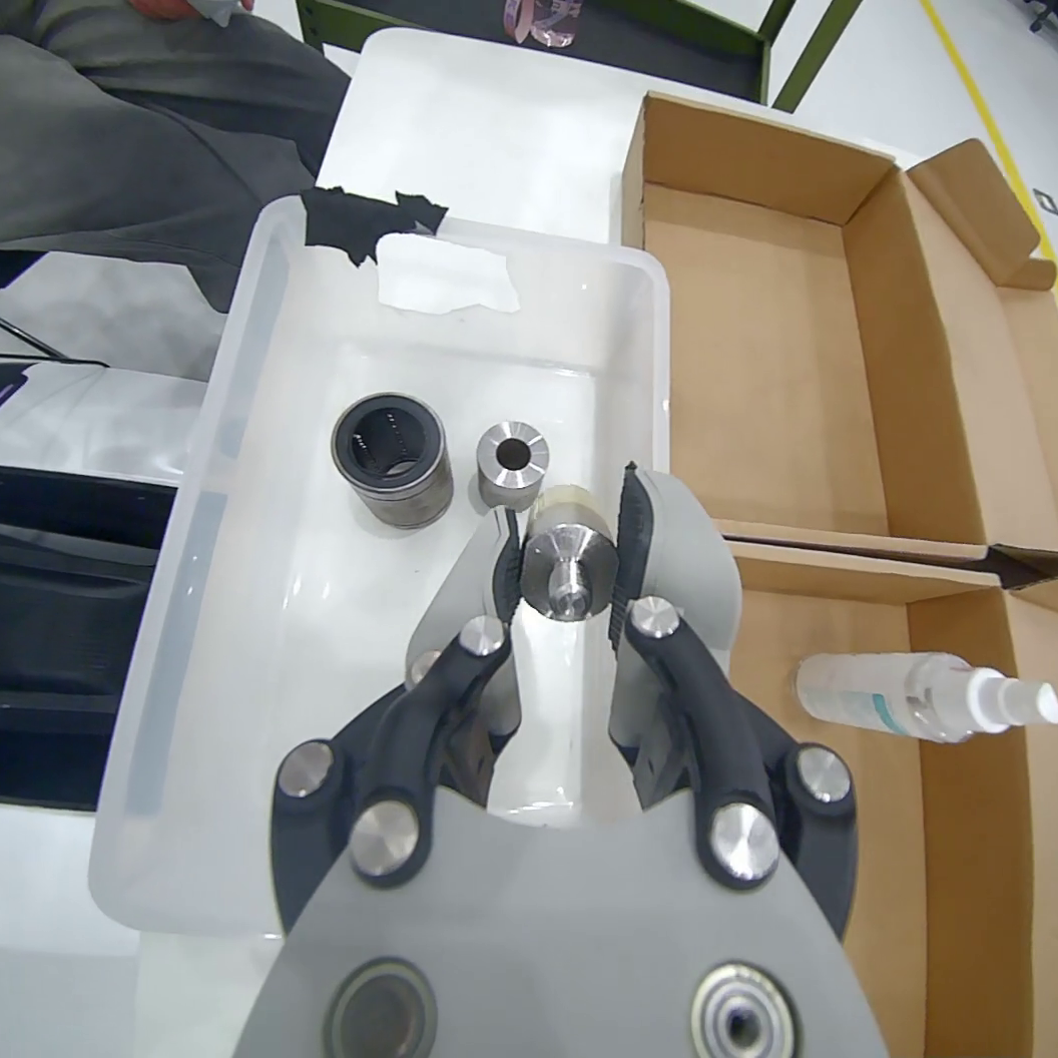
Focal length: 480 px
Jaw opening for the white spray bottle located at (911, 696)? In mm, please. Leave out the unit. 40
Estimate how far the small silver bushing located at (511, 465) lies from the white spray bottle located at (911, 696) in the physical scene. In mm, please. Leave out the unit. 227
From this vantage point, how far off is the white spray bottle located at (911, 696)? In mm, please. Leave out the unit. 212
